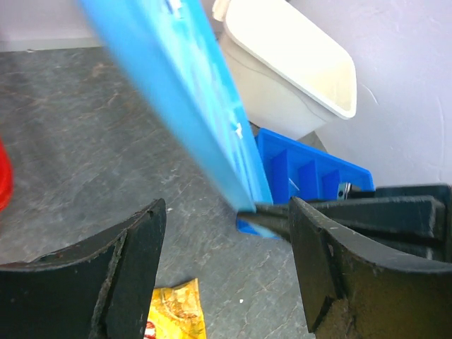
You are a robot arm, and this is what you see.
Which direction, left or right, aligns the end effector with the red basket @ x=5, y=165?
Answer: Left.
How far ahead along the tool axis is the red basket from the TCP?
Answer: 3.9 cm.
